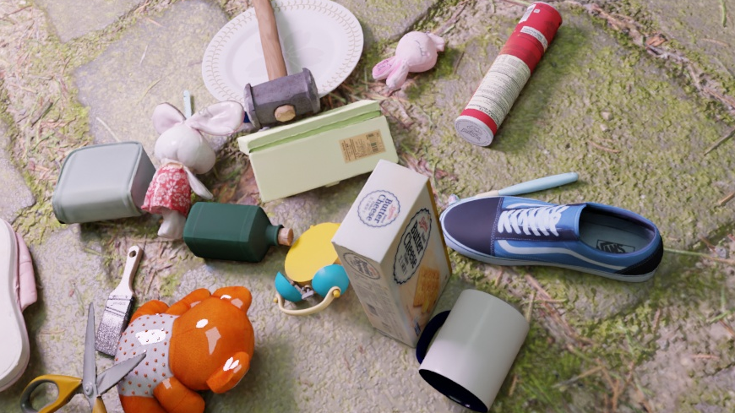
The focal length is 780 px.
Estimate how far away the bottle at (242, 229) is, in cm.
96.6
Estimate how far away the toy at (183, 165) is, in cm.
102.9
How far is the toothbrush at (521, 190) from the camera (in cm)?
93.0
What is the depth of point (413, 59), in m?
1.05
